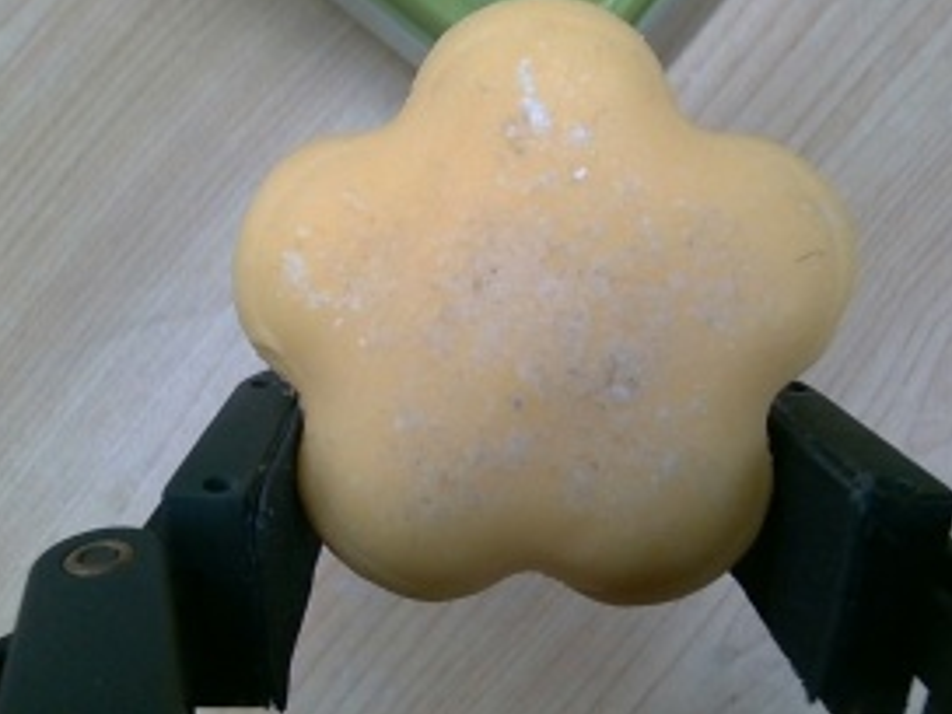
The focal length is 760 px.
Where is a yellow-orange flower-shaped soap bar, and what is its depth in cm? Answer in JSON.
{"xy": [547, 267], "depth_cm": 7.4}
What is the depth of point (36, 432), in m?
0.17
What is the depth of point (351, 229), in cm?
7.8
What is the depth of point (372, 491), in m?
0.08
